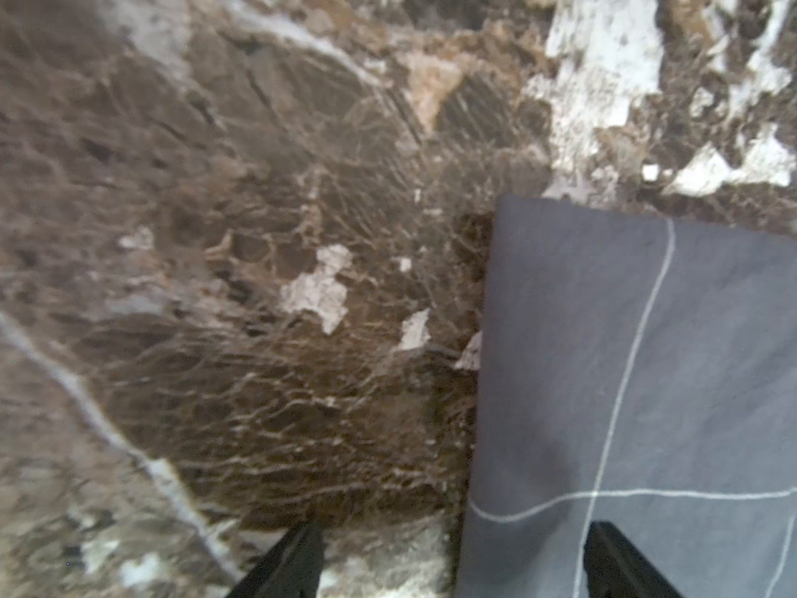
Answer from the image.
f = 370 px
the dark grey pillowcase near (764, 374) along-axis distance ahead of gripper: 0.039 metres
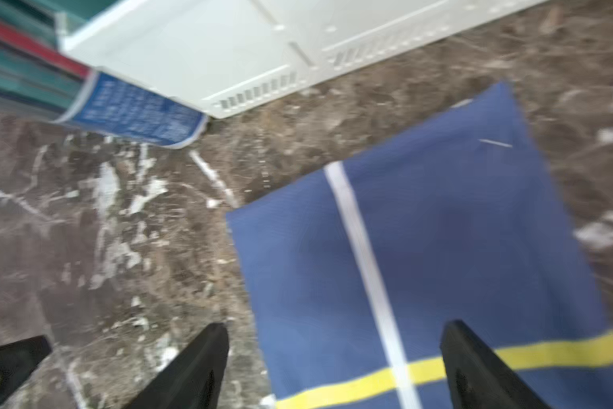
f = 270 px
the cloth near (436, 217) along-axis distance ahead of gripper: 0.051 metres
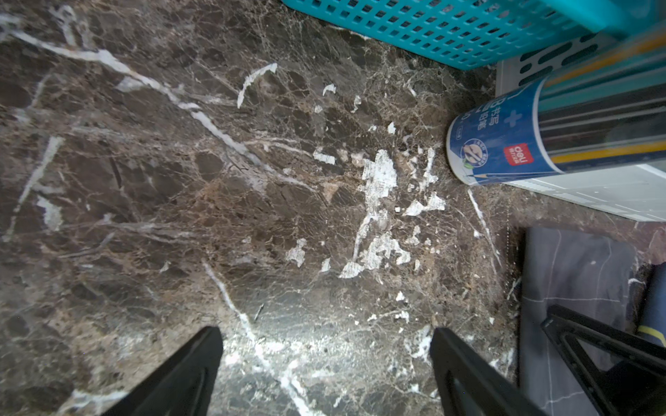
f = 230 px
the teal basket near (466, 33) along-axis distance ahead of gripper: 0.147 metres
